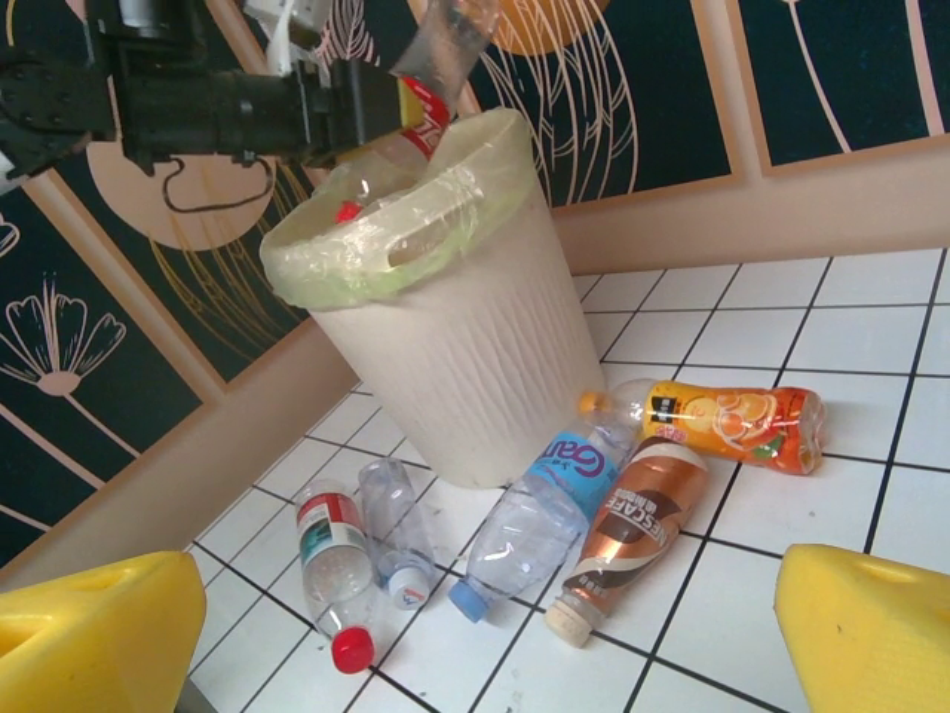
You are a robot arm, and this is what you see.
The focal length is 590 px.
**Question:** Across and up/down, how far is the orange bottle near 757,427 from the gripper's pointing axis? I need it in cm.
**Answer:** Right by 20.6 cm, down by 16.2 cm

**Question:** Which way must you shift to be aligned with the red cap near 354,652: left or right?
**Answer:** Left

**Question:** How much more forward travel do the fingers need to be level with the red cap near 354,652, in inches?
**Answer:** 9.1 in

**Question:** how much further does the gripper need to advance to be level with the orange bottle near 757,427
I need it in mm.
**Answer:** 297 mm

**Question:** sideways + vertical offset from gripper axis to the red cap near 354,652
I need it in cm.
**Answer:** Left by 9.5 cm, down by 32.5 cm

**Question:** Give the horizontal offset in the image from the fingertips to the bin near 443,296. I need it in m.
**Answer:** Left by 0.028 m

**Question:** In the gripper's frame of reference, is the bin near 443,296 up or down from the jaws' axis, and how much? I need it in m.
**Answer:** Down by 0.086 m

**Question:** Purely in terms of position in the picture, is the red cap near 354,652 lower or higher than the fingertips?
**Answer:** Lower

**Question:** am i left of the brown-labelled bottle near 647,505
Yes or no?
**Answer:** Yes

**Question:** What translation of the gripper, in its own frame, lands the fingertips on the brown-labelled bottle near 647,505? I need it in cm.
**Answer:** Right by 12.1 cm, down by 20.6 cm, forward by 26.2 cm

